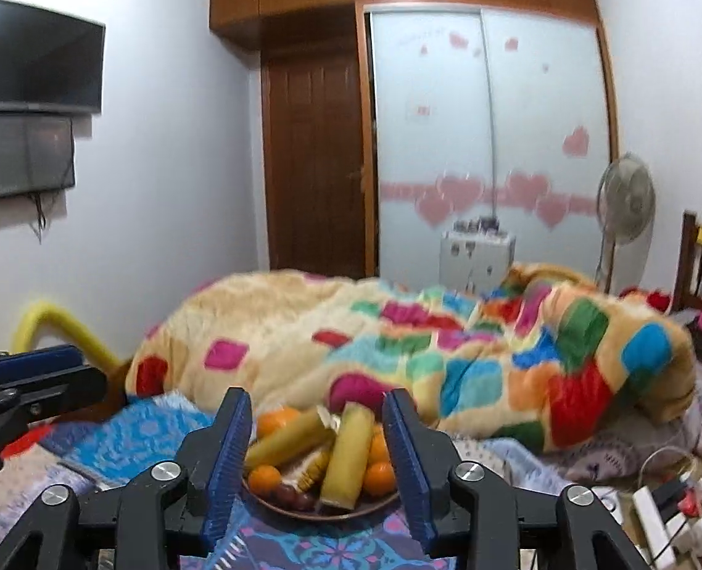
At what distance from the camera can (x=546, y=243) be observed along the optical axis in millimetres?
2028

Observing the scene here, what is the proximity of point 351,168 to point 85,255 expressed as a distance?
1967mm

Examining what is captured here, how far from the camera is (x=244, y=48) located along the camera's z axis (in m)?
2.531

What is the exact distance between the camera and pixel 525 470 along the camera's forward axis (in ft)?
1.654

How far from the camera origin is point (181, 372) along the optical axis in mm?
801

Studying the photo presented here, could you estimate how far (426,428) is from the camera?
0.309 feet

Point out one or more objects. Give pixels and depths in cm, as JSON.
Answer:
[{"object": "plate", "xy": [378, 507], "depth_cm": 31.8}]

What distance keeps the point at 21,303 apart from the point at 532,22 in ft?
9.562

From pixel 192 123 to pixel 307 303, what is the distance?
5.427 feet

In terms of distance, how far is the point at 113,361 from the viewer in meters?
1.440

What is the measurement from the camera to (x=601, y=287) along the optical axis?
1860 millimetres

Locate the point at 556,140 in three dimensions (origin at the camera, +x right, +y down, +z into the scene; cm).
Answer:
(121.2, -84.9, 188.4)

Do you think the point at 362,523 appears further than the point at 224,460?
Yes

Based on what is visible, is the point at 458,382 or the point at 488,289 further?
the point at 488,289

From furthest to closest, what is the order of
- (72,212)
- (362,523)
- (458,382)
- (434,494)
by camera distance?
1. (72,212)
2. (458,382)
3. (362,523)
4. (434,494)

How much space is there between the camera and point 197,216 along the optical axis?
7.202ft

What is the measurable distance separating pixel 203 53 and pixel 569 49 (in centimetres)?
230.6

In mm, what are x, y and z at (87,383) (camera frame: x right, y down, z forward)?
(-115, 42, 135)
